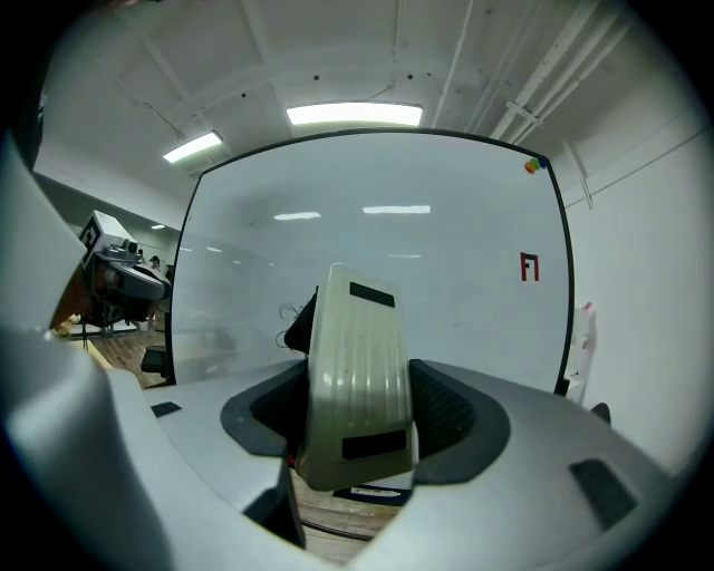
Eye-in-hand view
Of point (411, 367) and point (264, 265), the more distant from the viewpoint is point (264, 265).
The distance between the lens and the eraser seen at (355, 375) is 0.070 m.
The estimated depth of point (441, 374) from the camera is 0.069 m.
